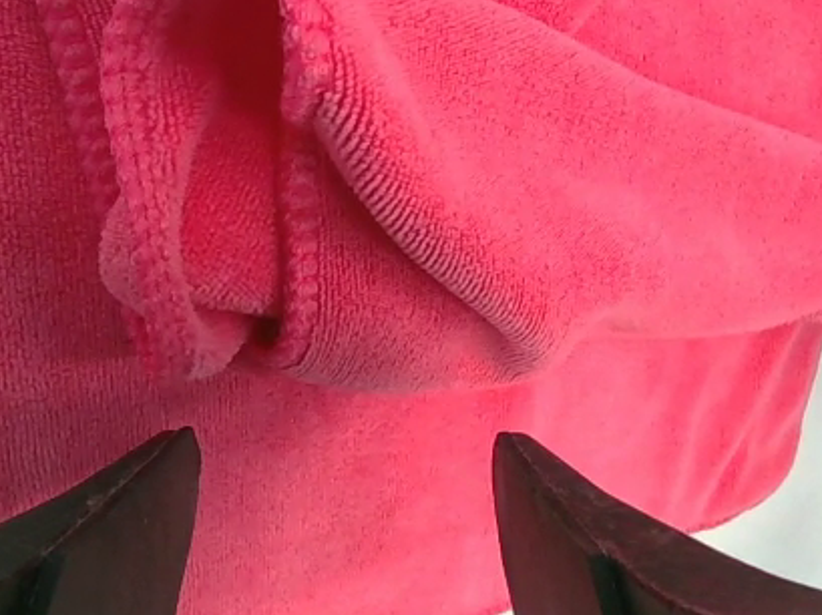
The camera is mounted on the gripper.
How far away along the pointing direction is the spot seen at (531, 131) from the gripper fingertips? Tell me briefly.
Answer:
Around 5.1 cm to go.
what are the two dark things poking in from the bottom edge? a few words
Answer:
the gripper's fingers
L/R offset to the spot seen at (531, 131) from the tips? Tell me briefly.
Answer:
About 3.7 cm right, I think.
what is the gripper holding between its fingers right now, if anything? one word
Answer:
nothing
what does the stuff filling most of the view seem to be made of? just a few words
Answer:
soft, fuzzy terry or velour fabric
